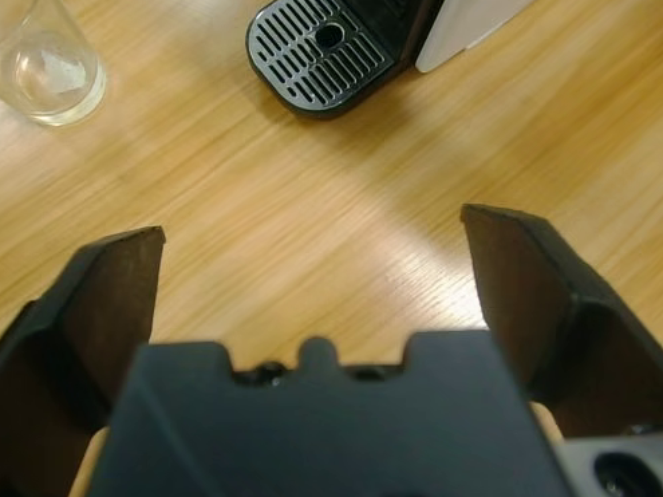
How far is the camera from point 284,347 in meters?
0.251

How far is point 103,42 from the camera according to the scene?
0.890ft

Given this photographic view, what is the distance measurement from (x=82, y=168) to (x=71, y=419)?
0.229 metres

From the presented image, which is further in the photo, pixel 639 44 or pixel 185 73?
pixel 639 44

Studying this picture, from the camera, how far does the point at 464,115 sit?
288mm

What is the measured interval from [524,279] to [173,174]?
23.2cm

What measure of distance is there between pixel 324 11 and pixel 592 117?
0.668ft

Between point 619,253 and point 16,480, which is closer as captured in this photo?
point 16,480

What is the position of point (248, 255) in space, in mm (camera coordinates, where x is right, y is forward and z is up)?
(-55, 258, -4)

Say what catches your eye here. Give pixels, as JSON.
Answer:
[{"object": "empty clear glass", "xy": [6, 31]}]

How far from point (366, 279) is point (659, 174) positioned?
225mm

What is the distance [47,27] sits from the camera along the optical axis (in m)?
0.200

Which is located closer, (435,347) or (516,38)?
(435,347)

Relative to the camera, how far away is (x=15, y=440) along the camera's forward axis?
0.205ft

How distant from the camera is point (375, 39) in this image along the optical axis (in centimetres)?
26.3

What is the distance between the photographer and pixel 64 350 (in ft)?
0.236

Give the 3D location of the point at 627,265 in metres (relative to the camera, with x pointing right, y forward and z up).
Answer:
(0.201, 0.282, -0.012)

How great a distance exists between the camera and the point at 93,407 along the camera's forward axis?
81mm
